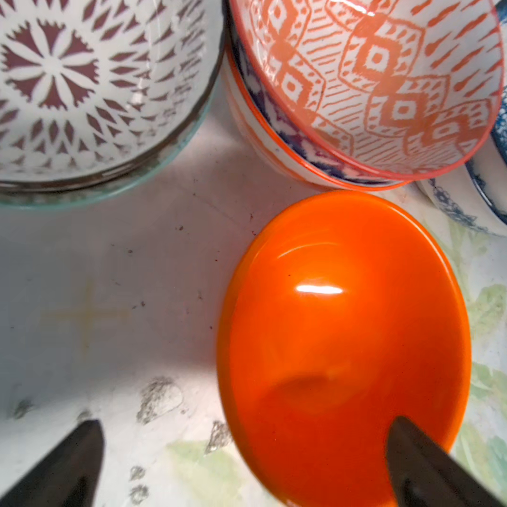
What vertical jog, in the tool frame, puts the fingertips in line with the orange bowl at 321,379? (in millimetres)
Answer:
In the gripper's own frame, the vertical correction needed to align with the orange bowl at 321,379 is 30 mm down.
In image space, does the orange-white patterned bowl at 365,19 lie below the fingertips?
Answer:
No.
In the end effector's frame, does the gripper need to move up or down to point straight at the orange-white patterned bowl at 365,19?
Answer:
Shift up.
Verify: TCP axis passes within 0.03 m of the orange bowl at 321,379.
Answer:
No
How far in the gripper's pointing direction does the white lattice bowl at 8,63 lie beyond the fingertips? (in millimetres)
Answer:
Looks like 73 mm.
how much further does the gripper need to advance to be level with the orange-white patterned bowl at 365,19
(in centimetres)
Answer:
I'd say 12.5 cm.
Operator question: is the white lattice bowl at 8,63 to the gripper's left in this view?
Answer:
Yes
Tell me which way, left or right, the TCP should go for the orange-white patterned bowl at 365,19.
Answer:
Right.
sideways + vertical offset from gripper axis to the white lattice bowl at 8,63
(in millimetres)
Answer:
The gripper should go 88 mm to the left and 90 mm up.
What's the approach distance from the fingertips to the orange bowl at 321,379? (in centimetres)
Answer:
About 4.2 cm along the axis.
